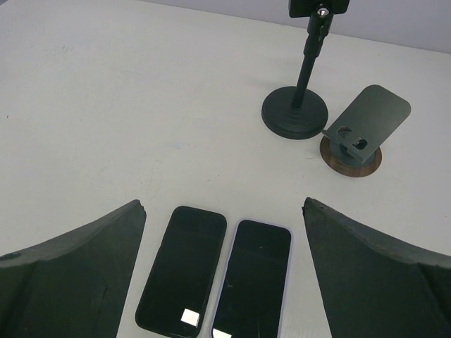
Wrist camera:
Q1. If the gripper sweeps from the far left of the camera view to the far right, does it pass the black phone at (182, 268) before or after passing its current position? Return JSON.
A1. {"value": "before"}

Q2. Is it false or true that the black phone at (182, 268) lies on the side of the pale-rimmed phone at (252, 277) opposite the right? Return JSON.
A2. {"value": "true"}

